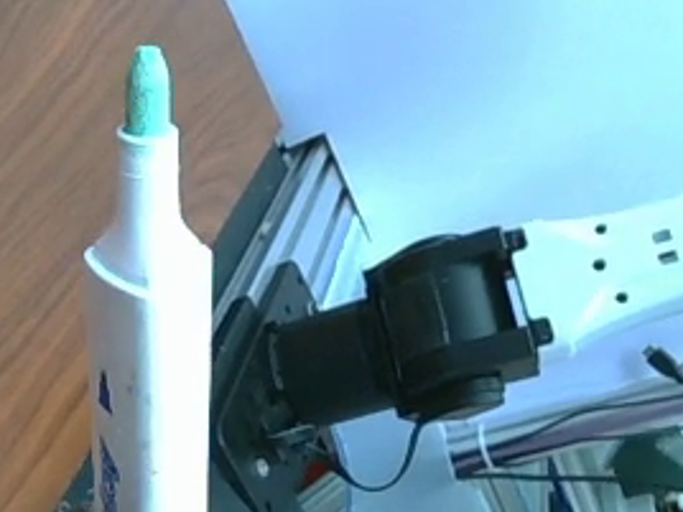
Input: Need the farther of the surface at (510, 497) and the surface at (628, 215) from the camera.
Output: the surface at (510, 497)
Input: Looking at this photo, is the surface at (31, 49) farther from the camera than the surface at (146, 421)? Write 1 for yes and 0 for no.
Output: 1
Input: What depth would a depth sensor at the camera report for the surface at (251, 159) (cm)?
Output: 66.3 cm
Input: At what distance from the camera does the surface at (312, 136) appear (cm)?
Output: 82.3 cm
